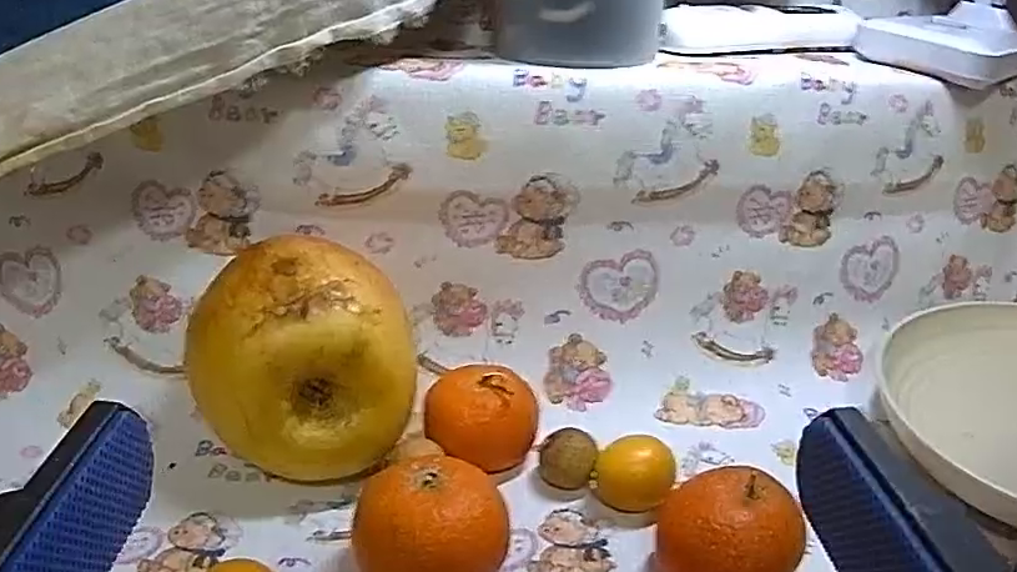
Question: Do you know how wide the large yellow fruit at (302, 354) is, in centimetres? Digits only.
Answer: 8.2

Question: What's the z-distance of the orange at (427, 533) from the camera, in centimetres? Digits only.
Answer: 20.5

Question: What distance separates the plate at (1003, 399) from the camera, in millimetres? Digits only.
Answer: 291

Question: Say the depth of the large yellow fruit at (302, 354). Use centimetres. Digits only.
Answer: 24.4

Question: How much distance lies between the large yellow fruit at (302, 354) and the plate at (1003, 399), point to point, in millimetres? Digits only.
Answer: 316

